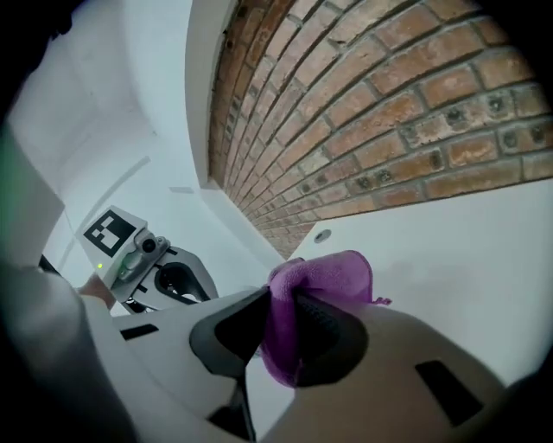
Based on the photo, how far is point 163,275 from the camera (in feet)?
0.41

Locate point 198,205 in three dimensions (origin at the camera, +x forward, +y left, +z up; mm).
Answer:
(1096, 761, 177)

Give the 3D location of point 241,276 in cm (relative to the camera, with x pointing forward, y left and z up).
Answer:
(115.5, 36.0, -49.0)

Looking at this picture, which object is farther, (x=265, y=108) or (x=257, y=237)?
(x=257, y=237)

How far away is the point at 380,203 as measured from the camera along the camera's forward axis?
0.30 metres

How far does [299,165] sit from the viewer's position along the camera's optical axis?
0.41 m

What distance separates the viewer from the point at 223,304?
7.0 centimetres

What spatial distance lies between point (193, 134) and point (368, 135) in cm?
69.3

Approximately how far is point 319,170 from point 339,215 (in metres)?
0.17

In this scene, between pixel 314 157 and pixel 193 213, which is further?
pixel 193 213

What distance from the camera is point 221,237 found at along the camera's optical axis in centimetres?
113.9

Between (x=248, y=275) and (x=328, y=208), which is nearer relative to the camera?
(x=328, y=208)

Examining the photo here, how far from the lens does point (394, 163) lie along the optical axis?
21.5cm

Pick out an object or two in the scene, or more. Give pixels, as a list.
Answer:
- small green lamp (100,266)

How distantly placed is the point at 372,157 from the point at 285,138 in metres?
0.26

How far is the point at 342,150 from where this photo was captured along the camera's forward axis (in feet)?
0.93

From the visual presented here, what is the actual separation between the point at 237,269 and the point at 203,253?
33.9 centimetres

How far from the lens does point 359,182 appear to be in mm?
307
